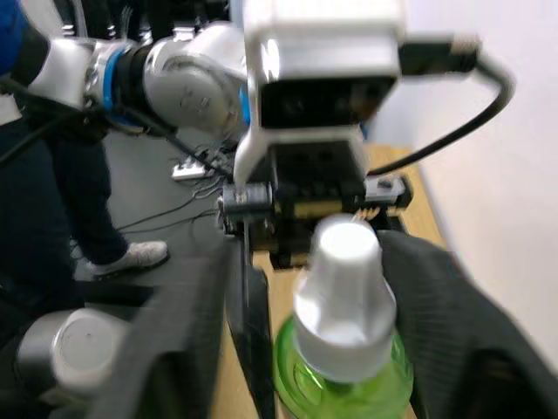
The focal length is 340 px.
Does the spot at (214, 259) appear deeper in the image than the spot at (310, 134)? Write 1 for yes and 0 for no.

0

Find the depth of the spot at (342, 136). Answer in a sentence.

The camera is 5.4 in from the spot at (342, 136).

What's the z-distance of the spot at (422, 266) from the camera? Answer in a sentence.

I'd say 3.0 in.

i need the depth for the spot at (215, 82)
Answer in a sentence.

The depth is 8.8 in.

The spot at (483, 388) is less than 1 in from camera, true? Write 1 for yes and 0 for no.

0

